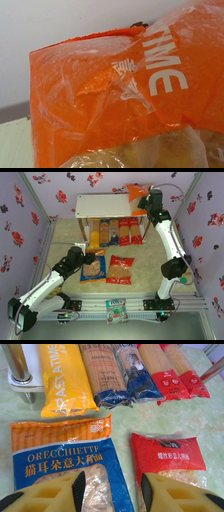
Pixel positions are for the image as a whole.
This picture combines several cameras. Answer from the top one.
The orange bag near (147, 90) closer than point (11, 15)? Yes.
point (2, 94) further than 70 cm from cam No.
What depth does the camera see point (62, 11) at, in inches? Approximately 12.0 in.
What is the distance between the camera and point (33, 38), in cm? Approximately 33.3 cm.
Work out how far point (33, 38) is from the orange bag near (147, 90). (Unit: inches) Approximately 10.2 in.
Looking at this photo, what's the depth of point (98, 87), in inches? Approximately 4.9 in.
